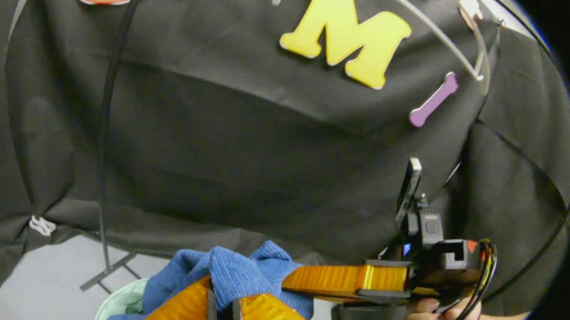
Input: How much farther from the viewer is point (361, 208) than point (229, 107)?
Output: 303 mm
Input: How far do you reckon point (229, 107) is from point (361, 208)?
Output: 647 mm
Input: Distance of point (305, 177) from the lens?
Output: 800 mm
